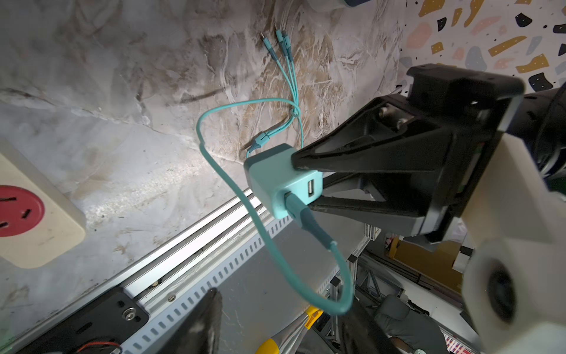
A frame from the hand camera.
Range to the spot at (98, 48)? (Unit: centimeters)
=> 16.9 centimeters
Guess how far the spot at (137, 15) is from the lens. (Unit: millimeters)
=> 180 millimeters
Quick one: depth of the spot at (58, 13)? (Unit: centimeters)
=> 15.0 centimeters
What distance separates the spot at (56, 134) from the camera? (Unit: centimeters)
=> 16.7 centimeters
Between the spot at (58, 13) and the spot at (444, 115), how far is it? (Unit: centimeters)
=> 27.4 centimeters
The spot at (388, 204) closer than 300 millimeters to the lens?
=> yep
